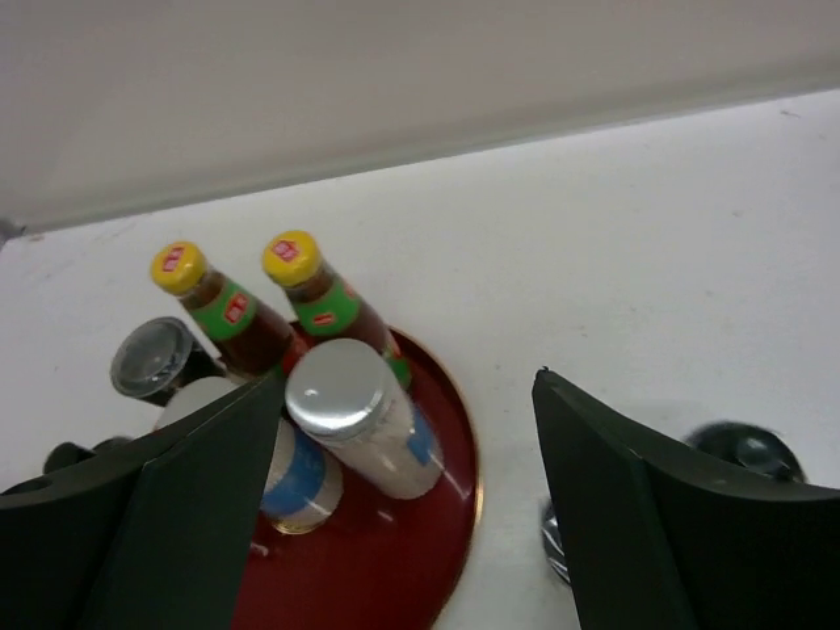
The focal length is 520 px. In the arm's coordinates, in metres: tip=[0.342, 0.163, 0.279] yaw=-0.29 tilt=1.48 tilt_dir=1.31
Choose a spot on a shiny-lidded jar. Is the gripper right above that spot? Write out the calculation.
Shiny-lidded jar: at (348, 400)
Where the gripper would land: (515, 554)
Offset right in the picture: about -0.064 m
Offset up in the picture: about 0.052 m
Picture right, in the arm's axes = (cos(yaw), sin(yaw)) = (cos(-0.29), sin(-0.29)) = (0.958, -0.286)
Picture up, in the arm's axes = (-sin(yaw), cos(yaw)) = (0.286, 0.958)
Move = offset right * picture right + offset up * picture up = -0.064 * (0.958, -0.286) + 0.052 * (0.286, 0.958) = (-0.046, 0.068) m
Goal = tip + move = (0.342, 0.163) + (-0.046, 0.068) = (0.296, 0.231) m
Length of the move = sqrt((-0.046)^2 + 0.068^2) = 0.082 m
Lined up (within 0.02 m)? 0.082 >= 0.02, so no
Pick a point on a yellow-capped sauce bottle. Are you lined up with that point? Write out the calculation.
Yellow-capped sauce bottle: at (331, 309)
Where the gripper would land: (515, 554)
Offset right in the picture: about -0.080 m
Offset up in the picture: about 0.116 m
Picture right, in the arm's axes = (cos(yaw), sin(yaw)) = (cos(-0.29), sin(-0.29)) = (0.958, -0.286)
Picture up, in the arm's axes = (-sin(yaw), cos(yaw)) = (0.286, 0.958)
Move = offset right * picture right + offset up * picture up = -0.080 * (0.958, -0.286) + 0.116 * (0.286, 0.958) = (-0.043, 0.134) m
Goal = tip + move = (0.342, 0.163) + (-0.043, 0.134) = (0.299, 0.297) m
Length of the move = sqrt((-0.043)^2 + 0.134^2) = 0.141 m
Lined up (within 0.02 m)? 0.141 >= 0.02, so no
